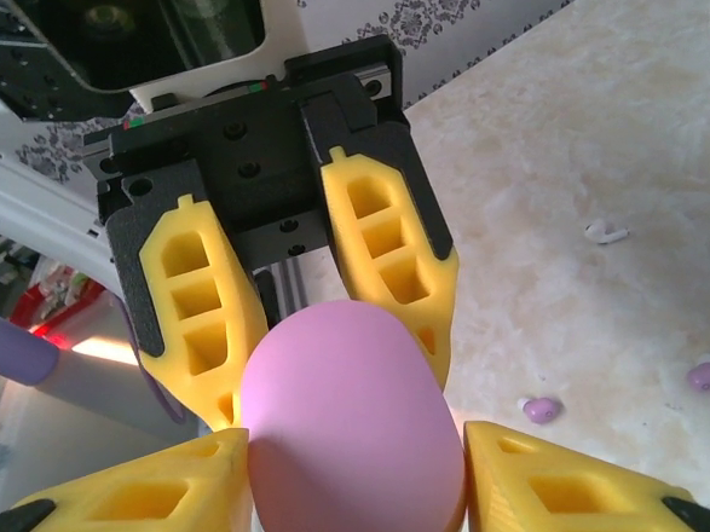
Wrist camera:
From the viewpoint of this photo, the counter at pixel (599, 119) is 48 centimetres away.
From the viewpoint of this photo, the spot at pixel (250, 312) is 12 centimetres away.
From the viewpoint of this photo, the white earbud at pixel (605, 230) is 40 centimetres away.
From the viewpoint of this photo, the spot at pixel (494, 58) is 63 centimetres away.
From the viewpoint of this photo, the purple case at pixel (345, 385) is 9 centimetres away.
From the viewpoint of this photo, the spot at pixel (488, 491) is 7 centimetres away.
